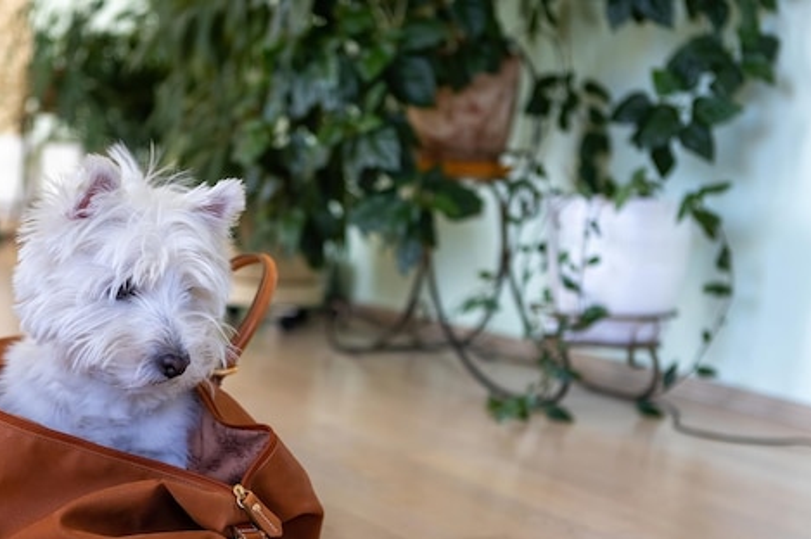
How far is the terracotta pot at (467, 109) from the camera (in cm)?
317.2
